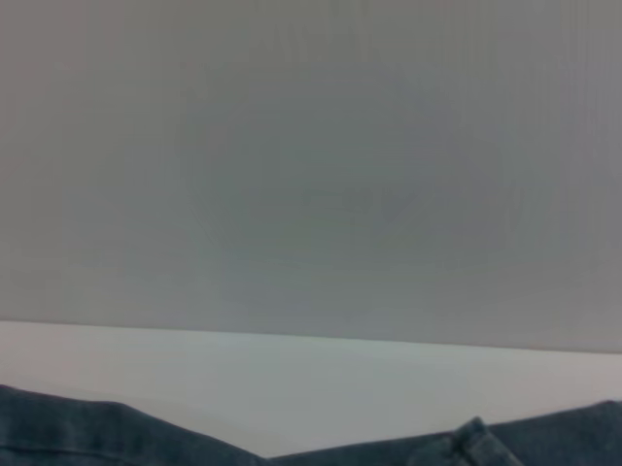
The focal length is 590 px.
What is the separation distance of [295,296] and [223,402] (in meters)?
0.071

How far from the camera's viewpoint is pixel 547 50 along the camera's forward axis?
231 millimetres

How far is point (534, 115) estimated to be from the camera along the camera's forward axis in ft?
0.807

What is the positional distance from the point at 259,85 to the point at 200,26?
3.6 cm

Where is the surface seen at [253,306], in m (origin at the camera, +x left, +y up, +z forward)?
(0.039, -0.044, 0.360)

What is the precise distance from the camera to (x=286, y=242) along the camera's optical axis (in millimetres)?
322

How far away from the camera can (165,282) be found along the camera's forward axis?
0.369m

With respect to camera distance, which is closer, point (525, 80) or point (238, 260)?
point (525, 80)

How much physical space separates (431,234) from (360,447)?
0.356ft

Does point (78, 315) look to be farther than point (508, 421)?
Yes

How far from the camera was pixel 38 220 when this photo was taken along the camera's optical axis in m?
0.367

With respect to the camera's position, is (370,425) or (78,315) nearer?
(370,425)

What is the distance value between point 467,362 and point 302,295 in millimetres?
99

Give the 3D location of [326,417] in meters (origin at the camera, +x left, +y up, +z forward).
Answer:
(-0.004, -0.095, 0.305)

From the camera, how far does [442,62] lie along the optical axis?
9.60 inches

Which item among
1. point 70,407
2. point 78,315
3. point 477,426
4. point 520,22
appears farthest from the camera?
point 78,315

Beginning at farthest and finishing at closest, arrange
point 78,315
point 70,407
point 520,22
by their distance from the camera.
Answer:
1. point 78,315
2. point 70,407
3. point 520,22

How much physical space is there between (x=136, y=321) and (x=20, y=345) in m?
0.089

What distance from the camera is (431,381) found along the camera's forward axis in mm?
316

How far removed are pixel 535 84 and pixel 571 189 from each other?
0.169 feet

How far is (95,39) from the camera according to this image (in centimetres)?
28.3

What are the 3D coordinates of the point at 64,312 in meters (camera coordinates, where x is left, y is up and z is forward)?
(0.178, -0.055, 0.418)

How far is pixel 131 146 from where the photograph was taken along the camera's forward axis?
0.313 meters
